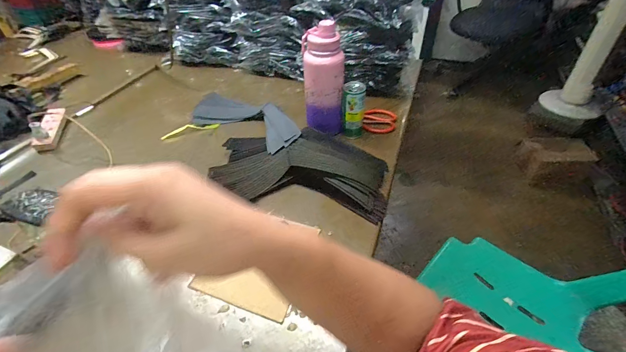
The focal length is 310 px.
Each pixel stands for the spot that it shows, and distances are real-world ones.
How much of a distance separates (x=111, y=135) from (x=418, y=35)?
1.335m

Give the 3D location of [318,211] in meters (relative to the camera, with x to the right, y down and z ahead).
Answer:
(0.012, 0.070, 0.608)

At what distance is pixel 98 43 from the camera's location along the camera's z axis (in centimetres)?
123.0

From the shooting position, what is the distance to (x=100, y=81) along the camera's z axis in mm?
997

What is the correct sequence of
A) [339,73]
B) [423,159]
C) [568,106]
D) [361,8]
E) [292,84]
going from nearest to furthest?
[339,73] < [361,8] < [292,84] < [423,159] < [568,106]

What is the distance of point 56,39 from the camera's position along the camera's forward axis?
1.217m

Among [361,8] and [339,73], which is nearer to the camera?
[339,73]

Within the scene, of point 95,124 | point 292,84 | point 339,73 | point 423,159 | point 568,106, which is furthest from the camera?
point 568,106

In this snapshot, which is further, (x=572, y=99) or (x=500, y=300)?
(x=572, y=99)

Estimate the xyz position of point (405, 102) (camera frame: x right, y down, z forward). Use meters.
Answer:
(0.261, -0.207, 0.875)

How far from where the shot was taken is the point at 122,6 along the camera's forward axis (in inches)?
39.09

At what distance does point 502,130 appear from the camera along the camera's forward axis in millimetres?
1453

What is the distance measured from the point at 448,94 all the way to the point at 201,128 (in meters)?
1.904

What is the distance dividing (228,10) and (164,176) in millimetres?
903

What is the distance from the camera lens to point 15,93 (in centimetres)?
83.9

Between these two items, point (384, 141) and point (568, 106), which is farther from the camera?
point (568, 106)

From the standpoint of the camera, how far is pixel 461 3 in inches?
81.71

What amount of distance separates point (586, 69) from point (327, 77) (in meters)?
1.828

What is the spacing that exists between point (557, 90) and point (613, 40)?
1.015ft

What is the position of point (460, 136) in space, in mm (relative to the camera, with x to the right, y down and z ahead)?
(749, -199, 1572)

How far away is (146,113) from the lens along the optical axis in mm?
907

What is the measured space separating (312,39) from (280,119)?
0.189 meters

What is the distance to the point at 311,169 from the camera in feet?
2.008
